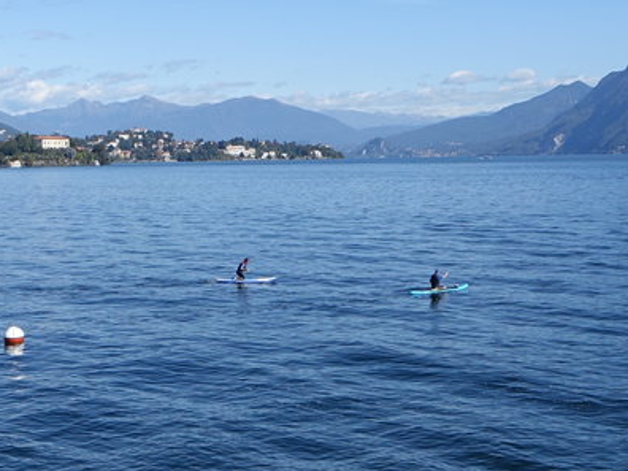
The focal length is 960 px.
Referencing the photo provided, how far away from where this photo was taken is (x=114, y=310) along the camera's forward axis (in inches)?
2041

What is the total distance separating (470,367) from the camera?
39.3 meters

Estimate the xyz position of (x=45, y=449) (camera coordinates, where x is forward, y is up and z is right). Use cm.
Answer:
(2785, -640, -803)

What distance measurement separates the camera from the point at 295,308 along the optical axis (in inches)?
2078

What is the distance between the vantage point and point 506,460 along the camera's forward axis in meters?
28.2

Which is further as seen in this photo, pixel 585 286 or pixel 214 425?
pixel 585 286

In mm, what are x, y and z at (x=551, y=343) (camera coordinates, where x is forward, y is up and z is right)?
(43851, -4662, 9920)

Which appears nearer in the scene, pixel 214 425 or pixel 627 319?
pixel 214 425

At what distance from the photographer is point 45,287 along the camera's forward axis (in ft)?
193

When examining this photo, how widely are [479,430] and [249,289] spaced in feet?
96.5

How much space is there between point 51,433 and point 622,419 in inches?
710

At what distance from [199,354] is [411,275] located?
1058 inches

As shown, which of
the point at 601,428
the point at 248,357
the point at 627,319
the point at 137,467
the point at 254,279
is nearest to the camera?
the point at 137,467

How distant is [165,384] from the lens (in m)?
35.8

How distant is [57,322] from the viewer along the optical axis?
47.6 m

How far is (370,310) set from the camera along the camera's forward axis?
52216mm

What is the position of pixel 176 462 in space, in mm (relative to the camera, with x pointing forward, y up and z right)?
(27089, -6440, -3953)

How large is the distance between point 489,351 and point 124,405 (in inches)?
653

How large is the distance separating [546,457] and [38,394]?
56.4 ft

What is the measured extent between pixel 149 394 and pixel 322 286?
90.5 ft

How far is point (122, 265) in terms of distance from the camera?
231 ft

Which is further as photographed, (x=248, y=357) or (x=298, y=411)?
(x=248, y=357)

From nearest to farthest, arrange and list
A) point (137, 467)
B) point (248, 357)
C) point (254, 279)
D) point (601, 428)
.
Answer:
1. point (137, 467)
2. point (601, 428)
3. point (248, 357)
4. point (254, 279)
